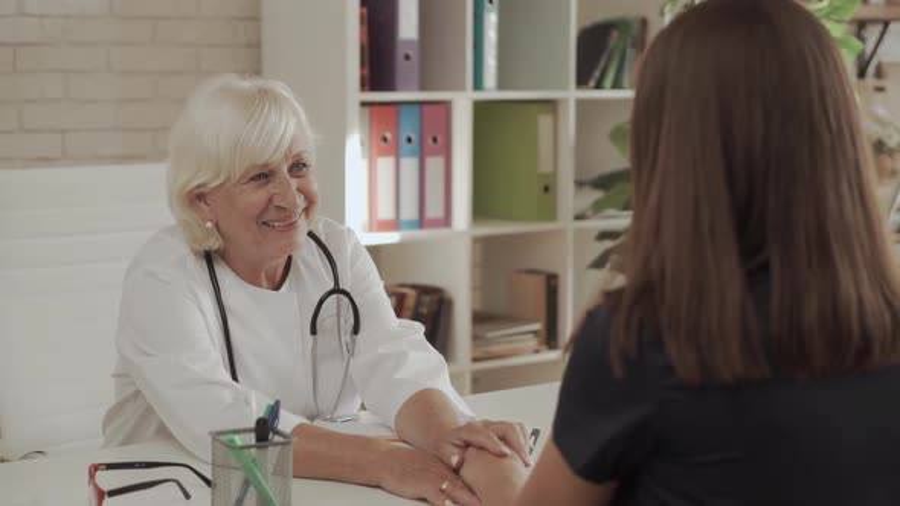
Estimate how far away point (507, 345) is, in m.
3.766
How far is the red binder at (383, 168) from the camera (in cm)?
340.4
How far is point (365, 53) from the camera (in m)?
3.316
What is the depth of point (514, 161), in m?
3.805
